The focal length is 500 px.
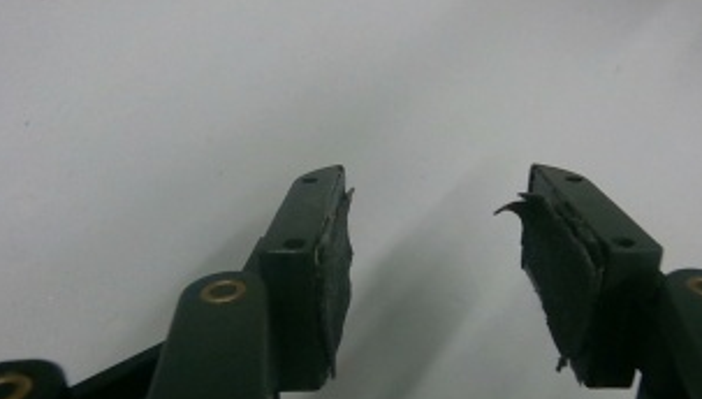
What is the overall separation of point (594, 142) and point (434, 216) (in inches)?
2.24

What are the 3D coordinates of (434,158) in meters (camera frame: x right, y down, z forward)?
(0.023, -0.011, 0.137)

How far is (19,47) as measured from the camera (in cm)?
14.0

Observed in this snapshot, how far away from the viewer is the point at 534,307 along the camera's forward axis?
0.399ft

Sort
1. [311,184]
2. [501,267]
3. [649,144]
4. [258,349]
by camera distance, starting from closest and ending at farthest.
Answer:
1. [258,349]
2. [311,184]
3. [501,267]
4. [649,144]

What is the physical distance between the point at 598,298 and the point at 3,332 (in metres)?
0.117

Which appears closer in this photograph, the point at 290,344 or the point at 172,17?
the point at 290,344

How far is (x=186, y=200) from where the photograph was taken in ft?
0.413

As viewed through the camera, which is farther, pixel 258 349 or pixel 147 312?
pixel 147 312

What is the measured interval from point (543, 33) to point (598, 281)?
11.0 centimetres

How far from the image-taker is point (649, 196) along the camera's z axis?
13.7 cm

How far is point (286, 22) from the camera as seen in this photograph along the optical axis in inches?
5.97

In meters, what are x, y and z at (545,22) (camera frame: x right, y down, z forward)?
(0.064, -0.058, 0.161)

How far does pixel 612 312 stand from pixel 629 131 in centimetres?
9.3

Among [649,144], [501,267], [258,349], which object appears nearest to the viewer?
[258,349]

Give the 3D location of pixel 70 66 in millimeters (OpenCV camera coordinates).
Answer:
(-72, -34, 139)

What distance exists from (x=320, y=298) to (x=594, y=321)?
0.043 m

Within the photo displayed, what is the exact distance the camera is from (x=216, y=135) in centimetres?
13.4

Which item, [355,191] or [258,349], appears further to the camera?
[355,191]

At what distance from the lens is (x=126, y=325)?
11.3cm

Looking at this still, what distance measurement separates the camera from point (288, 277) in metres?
0.078

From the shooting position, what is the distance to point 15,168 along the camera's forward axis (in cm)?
12.6

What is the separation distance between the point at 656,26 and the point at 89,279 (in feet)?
0.612
